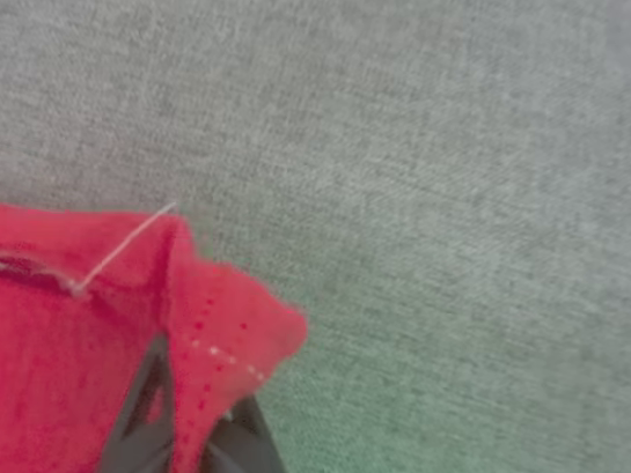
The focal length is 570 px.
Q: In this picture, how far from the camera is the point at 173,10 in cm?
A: around 13.6 cm
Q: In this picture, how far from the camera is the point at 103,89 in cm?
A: around 12.8 cm
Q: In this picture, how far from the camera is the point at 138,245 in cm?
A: around 11.0 cm
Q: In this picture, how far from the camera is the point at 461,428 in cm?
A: around 13.4 cm
